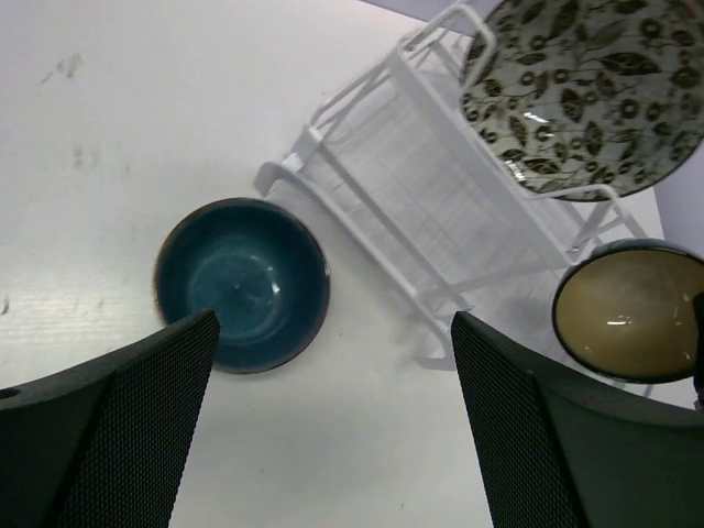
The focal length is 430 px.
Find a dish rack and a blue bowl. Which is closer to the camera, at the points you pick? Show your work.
Dish rack: pixel (389, 156), depth ≈ 50.3 cm
Blue bowl: pixel (240, 259), depth ≈ 39.7 cm
Compare the depths: 39.7 < 50.3
Answer: blue bowl
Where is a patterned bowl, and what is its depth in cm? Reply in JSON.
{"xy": [587, 96], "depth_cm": 24.6}
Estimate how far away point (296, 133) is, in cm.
45.7
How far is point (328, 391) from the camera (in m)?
0.416
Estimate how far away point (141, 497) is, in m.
0.098
